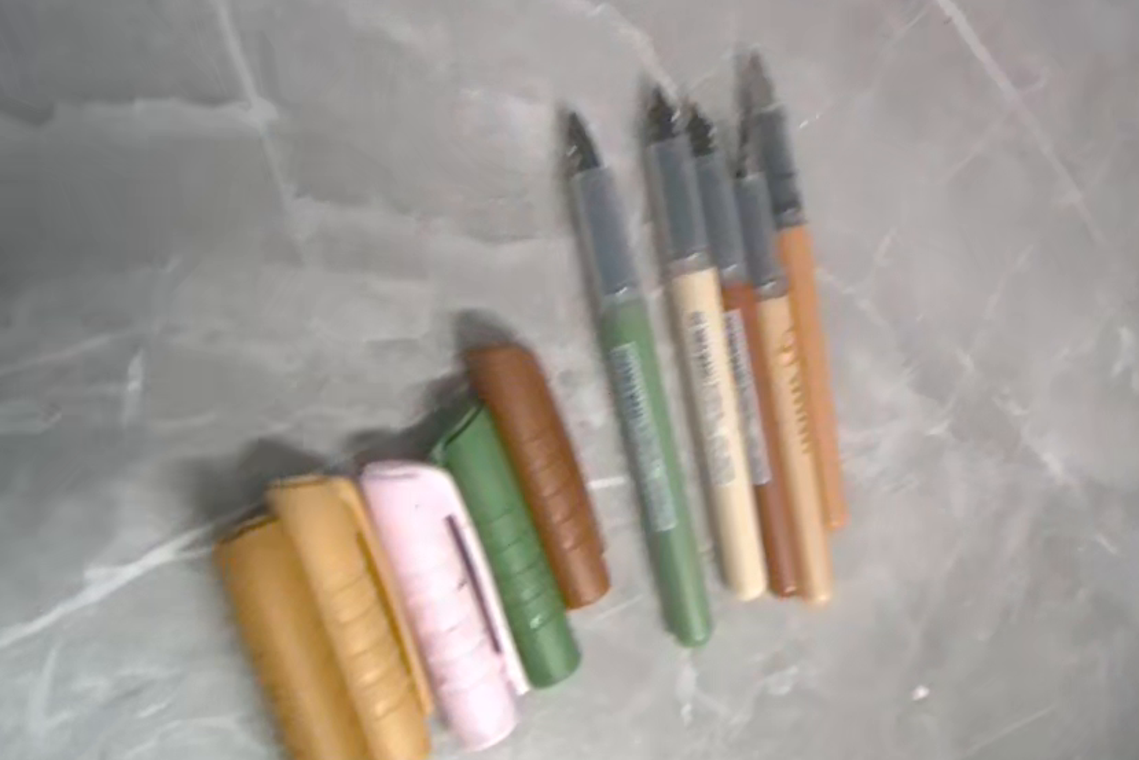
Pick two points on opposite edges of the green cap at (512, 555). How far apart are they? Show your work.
Real span ≈ 5.7 cm
Edge pixels: (454, 418), (565, 678)
Span in pixels = √((565 − 454)² + (678 − 418)²) = 283 px
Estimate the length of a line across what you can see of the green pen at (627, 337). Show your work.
Real span ≈ 12.0 cm
Edge pixels: (584, 125), (691, 647)
Span in pixels = √((691 − 584)² + (647 − 125)²) = 533 px
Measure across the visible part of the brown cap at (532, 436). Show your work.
Real span ≈ 5.7 cm
Edge pixels: (493, 343), (599, 595)
Span in pixels = √((599 − 493)² + (595 − 343)²) = 273 px
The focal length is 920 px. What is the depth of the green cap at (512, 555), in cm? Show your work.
Depth = focal length × real span / span in pixels = 920 × 5.7 / 283 = 18.5 cm
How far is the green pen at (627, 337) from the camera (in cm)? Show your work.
Depth = focal length × real span / span in pixels = 920 × 12.0 / 533 = 20.7 cm
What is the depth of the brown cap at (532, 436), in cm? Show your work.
Depth = focal length × real span / span in pixels = 920 × 5.7 / 273 = 19.2 cm
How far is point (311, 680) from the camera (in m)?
0.16
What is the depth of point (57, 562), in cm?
15.3
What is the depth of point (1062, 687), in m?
0.34
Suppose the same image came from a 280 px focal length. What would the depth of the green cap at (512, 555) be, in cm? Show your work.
Depth = focal length × real span / span in pixels = 280 × 5.7 / 283 = 5.6 cm
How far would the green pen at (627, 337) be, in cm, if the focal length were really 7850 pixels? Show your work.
Depth = focal length × real span / span in pixels = 7850 × 12.0 / 533 = 176.7 cm
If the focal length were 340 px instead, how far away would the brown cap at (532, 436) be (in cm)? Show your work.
Depth = focal length × real span / span in pixels = 340 × 5.7 / 273 = 7.1 cm
